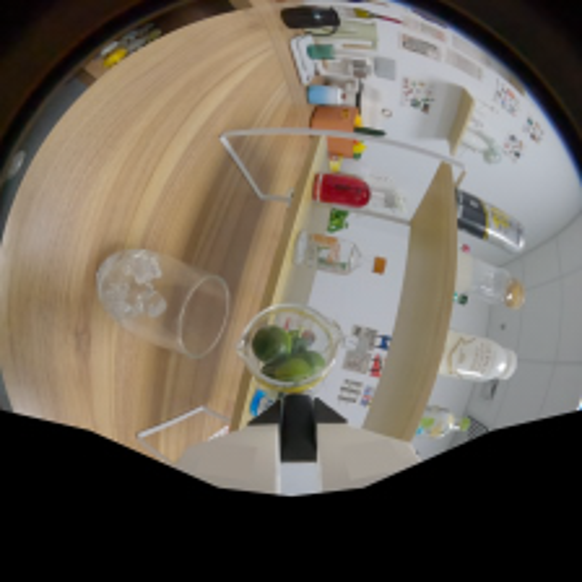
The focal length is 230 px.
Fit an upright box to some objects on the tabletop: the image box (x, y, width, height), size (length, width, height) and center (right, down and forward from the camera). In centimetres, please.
clear glass with ice: [96, 249, 133, 110], [6.3, 6.3, 13.5], [-12.4, 0.2, 16.4] cm

